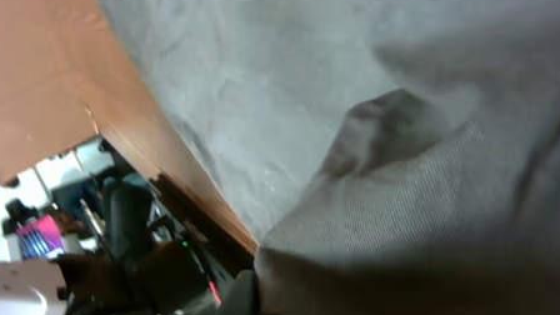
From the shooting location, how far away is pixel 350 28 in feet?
0.521

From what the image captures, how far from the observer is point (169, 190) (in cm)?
51.7

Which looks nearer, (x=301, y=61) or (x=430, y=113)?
(x=430, y=113)

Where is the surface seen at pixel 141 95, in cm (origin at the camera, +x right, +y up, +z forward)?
(-15.1, 6.8, 43.5)

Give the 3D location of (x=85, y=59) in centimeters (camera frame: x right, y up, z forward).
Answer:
(-30.5, 15.4, 61.6)

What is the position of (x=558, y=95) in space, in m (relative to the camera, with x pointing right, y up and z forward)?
(0.072, 0.016, 0.107)

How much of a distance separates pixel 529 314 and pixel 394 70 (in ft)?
0.303

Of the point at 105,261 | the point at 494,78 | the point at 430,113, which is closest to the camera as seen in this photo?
the point at 494,78

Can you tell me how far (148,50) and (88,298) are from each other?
21.4 cm

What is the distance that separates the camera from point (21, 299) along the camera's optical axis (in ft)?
0.976

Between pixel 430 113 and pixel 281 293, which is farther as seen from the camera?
pixel 430 113

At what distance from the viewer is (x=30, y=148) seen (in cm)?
82.6

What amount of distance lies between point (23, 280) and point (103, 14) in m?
0.269

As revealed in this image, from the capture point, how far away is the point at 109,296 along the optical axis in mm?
341

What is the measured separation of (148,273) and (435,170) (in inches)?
12.79

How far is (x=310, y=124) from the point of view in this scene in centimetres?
20.7

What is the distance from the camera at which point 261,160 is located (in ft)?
0.858

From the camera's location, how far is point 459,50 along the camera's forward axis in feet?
0.417

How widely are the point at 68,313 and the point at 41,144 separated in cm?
63.2

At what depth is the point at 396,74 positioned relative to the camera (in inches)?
5.89

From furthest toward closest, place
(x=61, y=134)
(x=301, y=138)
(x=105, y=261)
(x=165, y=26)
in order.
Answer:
(x=61, y=134), (x=105, y=261), (x=165, y=26), (x=301, y=138)

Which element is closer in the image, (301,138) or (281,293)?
(281,293)

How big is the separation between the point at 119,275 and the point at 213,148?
0.520 ft
